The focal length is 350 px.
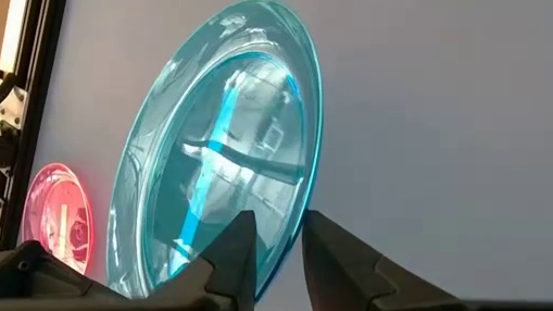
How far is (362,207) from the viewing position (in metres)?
0.213

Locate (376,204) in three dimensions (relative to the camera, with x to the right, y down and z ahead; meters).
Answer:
(0.057, 0.029, 0.209)

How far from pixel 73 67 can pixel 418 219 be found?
426 millimetres

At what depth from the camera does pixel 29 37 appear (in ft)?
1.536

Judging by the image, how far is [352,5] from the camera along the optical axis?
0.229m

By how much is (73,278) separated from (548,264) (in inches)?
8.82

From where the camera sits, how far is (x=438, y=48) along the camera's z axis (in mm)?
200

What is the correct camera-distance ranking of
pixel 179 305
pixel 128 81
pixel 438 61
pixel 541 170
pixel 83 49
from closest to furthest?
pixel 179 305
pixel 541 170
pixel 438 61
pixel 128 81
pixel 83 49

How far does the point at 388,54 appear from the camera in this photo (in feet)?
0.701

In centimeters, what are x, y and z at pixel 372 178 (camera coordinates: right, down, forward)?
(5.5, 1.4, 21.2)

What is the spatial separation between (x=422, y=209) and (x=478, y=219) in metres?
0.026

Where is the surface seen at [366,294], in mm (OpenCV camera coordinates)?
(16, 25, 64)

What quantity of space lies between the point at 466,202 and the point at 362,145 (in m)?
0.062

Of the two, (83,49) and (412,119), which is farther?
(83,49)

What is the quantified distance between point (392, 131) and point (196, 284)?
0.171 metres

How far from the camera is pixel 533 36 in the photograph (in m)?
0.177

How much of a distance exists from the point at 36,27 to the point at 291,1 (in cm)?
40.3

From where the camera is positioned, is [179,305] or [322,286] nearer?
[179,305]

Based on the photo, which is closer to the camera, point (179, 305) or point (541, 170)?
point (179, 305)

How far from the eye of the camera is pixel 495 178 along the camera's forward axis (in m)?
0.179

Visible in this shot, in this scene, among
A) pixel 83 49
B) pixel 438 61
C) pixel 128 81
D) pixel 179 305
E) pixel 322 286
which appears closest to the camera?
pixel 179 305

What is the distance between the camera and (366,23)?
0.731 feet

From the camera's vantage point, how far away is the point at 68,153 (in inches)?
16.42
